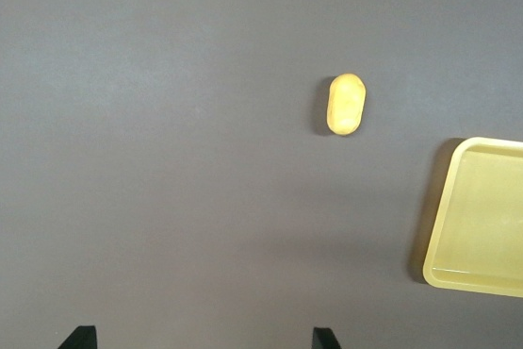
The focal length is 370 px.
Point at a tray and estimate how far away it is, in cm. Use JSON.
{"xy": [477, 246], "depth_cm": 63.1}
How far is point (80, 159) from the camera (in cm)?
63.0
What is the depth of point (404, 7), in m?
0.555
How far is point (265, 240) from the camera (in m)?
0.648
